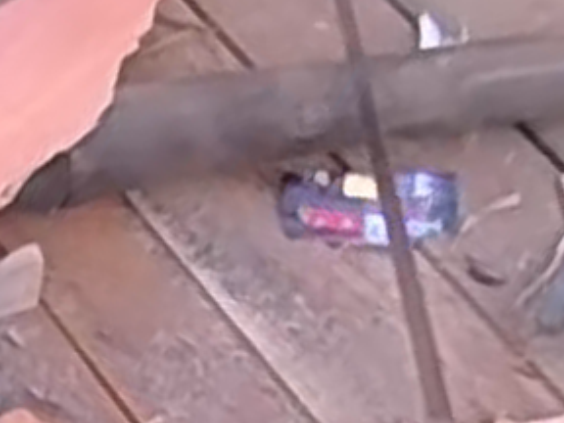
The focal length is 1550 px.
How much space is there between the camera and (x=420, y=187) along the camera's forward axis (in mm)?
1007

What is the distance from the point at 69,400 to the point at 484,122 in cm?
32.2

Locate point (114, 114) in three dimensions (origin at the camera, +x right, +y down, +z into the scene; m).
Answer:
(-0.098, -0.057, 0.906)

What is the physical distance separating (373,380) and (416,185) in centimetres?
14.6

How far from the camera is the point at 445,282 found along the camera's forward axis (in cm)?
98.9

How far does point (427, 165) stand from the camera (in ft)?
3.369

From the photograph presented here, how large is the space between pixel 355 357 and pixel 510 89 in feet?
0.656

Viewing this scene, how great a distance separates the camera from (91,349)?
91.1 cm

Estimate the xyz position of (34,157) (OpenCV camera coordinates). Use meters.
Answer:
(-0.138, -0.030, 0.856)

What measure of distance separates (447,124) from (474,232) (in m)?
0.072

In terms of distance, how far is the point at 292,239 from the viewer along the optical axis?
3.210 ft

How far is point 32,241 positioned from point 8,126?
0.073 m

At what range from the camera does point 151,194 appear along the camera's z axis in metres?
0.970

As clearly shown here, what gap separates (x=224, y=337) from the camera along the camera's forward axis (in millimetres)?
931

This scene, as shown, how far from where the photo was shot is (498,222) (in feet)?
3.341

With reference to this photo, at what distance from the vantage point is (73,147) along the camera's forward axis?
0.882 m

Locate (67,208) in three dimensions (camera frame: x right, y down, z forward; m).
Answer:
(-0.129, -0.002, 0.932)

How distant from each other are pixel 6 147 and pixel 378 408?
10.41 inches
